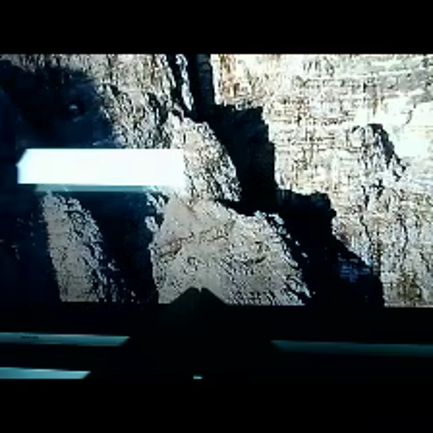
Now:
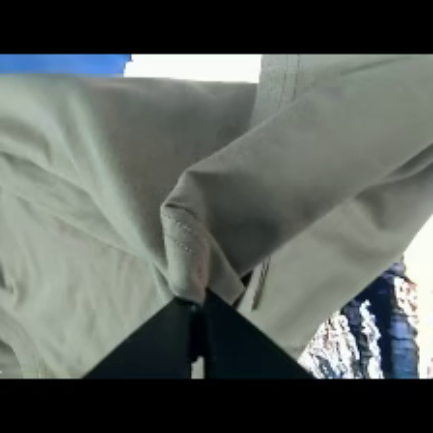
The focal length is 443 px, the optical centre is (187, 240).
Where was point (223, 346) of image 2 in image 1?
on the gripper
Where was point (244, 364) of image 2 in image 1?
on the gripper
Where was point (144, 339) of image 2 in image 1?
on the gripper
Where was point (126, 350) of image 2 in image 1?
on the gripper
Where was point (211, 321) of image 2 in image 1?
on the gripper
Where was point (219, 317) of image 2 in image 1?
on the gripper
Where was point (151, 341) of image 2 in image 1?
on the gripper
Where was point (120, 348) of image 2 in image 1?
on the gripper
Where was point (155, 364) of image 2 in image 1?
on the gripper
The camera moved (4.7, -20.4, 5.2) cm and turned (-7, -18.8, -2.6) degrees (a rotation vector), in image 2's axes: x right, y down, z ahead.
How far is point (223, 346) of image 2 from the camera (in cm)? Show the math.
Same point in image 1: it moves with the camera, so can't triangulate
Depth by eye ≈ 11.4 cm
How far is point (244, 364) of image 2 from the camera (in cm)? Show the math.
Same point in image 1: it moves with the camera, so can't triangulate
Depth by eye ≈ 10.5 cm
